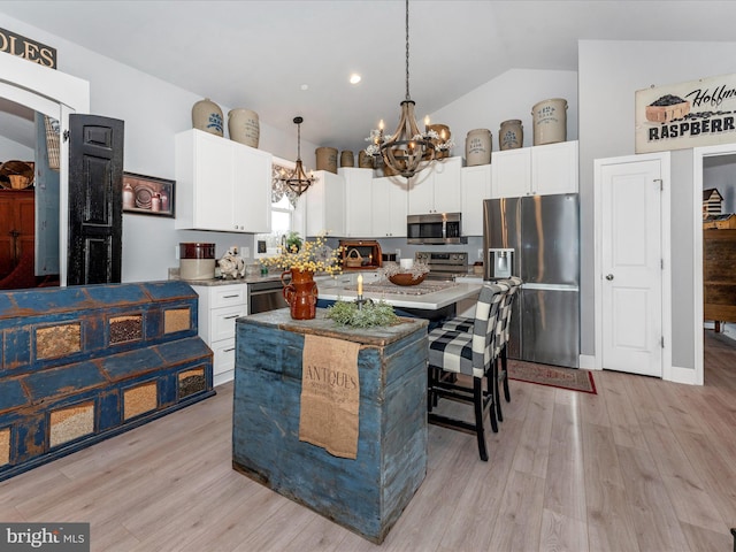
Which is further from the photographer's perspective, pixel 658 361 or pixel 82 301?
pixel 658 361

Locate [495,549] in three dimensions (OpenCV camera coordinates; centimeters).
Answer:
(53, 114, 152)

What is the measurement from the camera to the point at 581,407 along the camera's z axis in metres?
2.91

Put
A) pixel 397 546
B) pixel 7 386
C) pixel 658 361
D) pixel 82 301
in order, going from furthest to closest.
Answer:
pixel 658 361, pixel 82 301, pixel 7 386, pixel 397 546

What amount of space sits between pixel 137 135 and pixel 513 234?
3.90m

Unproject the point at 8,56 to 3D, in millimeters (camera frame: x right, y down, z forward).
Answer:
(-2417, -1473, 2455)

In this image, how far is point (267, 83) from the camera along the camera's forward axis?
3934 millimetres

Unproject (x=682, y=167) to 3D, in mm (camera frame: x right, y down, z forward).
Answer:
(2938, -1015, 3410)

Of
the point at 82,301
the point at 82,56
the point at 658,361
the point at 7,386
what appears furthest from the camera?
the point at 658,361

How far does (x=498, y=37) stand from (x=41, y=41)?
4.19 meters

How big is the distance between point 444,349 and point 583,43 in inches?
146

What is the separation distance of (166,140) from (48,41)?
1.02 m

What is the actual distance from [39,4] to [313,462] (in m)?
3.48

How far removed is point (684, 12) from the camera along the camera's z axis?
9.88 feet

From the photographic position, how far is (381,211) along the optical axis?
5609 mm

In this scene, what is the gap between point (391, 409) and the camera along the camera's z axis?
1.56m

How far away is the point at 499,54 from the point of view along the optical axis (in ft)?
14.5

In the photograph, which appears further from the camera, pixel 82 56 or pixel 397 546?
pixel 82 56

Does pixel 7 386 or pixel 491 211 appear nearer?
pixel 7 386

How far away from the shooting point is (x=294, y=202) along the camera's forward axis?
5.10 m

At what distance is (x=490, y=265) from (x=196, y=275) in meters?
3.17

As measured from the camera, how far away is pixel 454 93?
203 inches

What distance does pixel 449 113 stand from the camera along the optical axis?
17.7ft
